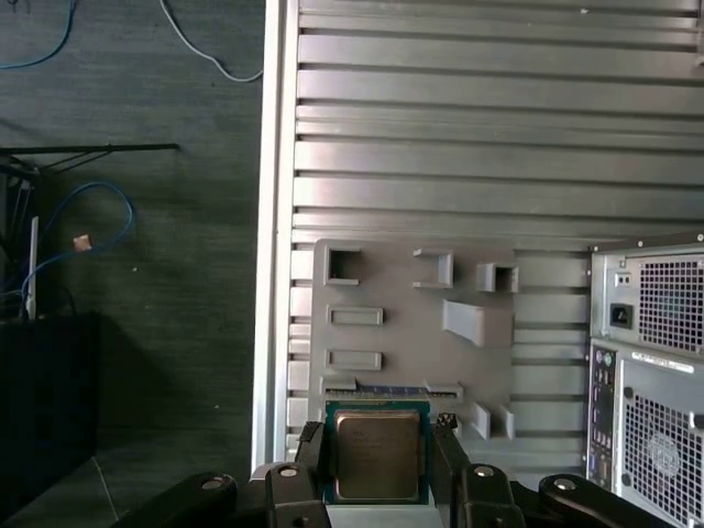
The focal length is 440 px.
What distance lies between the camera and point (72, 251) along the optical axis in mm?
1311

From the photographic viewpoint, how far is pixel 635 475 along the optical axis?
1.302 ft

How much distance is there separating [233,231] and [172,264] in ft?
0.694

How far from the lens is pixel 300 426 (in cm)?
47.2

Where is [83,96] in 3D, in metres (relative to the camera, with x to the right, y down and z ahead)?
(-0.825, -0.536, 1.328)

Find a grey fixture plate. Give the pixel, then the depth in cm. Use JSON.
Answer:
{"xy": [385, 292], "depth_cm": 47.0}

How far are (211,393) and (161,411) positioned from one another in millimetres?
163

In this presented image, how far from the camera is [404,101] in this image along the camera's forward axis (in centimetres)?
48.3

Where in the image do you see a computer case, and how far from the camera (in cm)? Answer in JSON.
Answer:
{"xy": [648, 362], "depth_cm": 38.1}

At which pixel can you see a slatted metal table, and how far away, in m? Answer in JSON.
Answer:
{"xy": [463, 120], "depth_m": 0.484}

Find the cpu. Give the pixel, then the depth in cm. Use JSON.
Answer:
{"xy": [378, 455], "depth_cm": 15.2}

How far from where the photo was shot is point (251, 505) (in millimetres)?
104

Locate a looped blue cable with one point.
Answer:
[131,213]

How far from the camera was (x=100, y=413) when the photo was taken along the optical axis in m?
1.295

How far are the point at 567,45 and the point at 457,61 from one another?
12.7cm

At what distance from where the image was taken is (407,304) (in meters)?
0.470

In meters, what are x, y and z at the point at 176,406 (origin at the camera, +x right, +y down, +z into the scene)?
(-0.522, 0.409, 1.299)

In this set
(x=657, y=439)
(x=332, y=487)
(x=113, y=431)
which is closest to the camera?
(x=332, y=487)

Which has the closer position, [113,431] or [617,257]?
[617,257]

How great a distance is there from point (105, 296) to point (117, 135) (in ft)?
1.617

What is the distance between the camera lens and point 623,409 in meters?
0.415

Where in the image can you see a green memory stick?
(385, 391)

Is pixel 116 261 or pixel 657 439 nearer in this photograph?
pixel 657 439
